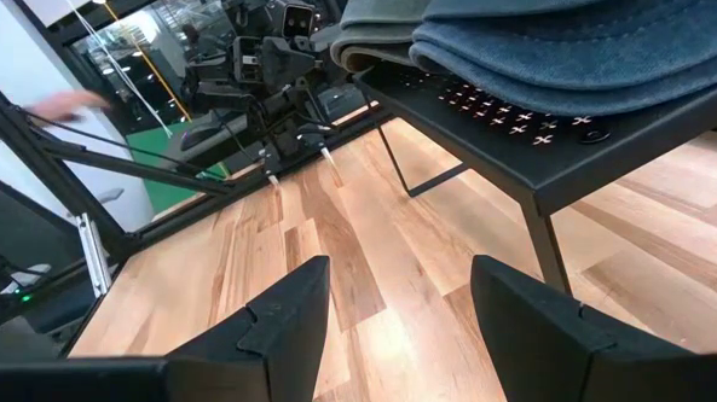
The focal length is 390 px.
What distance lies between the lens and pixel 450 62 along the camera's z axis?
150 mm

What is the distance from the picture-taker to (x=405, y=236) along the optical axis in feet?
1.313

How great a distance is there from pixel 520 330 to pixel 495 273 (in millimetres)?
15

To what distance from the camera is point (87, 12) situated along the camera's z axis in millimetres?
2755

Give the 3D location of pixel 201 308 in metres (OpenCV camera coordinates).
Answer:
(-0.183, 0.126, 0.459)

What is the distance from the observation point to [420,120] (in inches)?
8.23

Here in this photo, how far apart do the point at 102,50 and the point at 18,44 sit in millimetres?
498

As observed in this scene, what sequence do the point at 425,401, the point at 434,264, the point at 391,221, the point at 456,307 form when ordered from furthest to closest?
1. the point at 391,221
2. the point at 434,264
3. the point at 456,307
4. the point at 425,401

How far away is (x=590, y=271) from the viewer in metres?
0.265

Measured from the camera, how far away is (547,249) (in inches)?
5.26

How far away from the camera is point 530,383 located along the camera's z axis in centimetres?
7.4

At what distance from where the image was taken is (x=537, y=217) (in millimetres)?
125

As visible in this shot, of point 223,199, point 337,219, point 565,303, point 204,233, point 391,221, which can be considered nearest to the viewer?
point 565,303

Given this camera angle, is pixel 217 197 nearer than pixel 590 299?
No

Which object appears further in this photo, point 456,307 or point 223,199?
point 223,199

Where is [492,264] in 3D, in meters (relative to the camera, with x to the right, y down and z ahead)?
(0.033, 0.016, 0.096)

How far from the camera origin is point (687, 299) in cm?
21.9

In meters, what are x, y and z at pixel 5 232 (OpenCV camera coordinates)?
(-1.535, 0.137, 1.728)

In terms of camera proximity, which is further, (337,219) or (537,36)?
(337,219)

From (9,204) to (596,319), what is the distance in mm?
2310

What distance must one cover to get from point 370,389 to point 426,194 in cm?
23.9

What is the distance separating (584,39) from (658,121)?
0.034 meters

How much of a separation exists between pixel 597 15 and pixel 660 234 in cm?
21.6
